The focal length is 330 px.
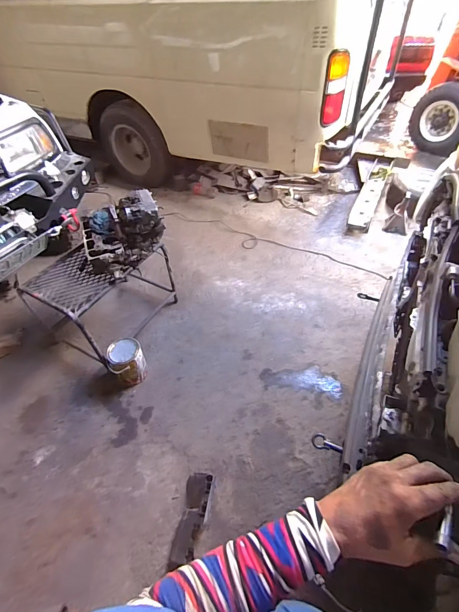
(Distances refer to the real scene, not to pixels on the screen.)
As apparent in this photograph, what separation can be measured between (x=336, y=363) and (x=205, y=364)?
27.69 inches

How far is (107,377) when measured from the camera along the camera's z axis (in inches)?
65.90

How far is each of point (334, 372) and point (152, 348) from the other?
40.37 inches

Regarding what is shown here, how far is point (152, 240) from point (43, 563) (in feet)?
4.73

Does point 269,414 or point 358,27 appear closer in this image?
point 269,414

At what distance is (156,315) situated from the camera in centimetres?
205.0

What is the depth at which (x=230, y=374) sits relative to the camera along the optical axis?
1.74 m

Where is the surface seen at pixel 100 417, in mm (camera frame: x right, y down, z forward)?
(-665, 574, 1691)

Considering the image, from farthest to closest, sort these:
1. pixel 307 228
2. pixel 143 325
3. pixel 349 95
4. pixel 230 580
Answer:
pixel 307 228, pixel 349 95, pixel 143 325, pixel 230 580

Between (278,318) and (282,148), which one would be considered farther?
(282,148)

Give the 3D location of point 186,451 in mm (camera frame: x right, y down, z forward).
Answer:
(-196, 661, 1495)

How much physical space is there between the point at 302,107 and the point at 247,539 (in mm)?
2328

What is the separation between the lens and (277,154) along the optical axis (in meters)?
2.37

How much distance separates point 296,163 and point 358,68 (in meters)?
0.67

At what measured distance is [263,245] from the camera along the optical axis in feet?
8.38

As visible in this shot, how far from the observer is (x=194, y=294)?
89.26 inches

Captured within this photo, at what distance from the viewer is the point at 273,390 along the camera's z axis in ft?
5.55

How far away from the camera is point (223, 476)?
1.42 meters

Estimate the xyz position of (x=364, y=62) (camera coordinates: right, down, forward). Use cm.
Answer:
(86.0, -154.7, 208.7)

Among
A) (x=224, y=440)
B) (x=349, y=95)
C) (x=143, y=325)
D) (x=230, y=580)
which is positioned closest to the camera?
(x=230, y=580)

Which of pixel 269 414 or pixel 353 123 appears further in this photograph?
pixel 353 123

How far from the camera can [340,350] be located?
1.79 meters

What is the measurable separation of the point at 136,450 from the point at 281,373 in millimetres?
807
